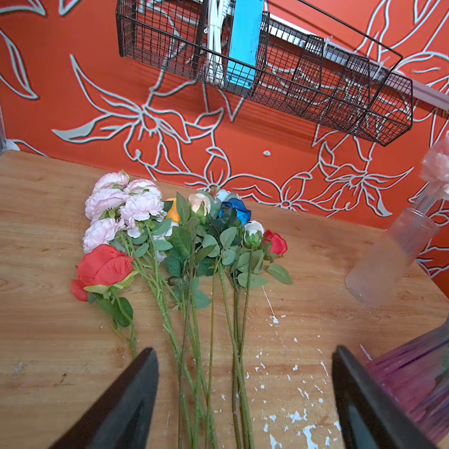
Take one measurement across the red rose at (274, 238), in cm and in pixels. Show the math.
Real size ≈ 5.5 cm
Opposite edges: (270, 230), (281, 254)
Apparent size = √((281 − 270)² + (254 − 230)²) = 26 px
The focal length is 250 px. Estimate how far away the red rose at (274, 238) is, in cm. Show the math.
Distance = focal length × real size / apparent size = 250 × 5.5 / 26 = 52.9 cm
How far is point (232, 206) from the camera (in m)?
0.519
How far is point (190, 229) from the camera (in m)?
0.449
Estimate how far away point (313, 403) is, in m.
0.354
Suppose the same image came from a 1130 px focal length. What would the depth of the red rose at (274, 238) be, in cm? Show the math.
Distance = focal length × real size / apparent size = 1130 × 5.5 / 26 = 239.0 cm
